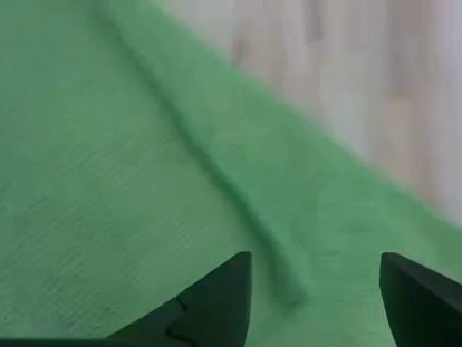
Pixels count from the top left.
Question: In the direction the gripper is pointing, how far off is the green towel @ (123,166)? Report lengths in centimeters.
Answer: 3 centimeters

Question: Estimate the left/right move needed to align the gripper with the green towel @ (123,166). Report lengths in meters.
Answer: left: 0.07 meters

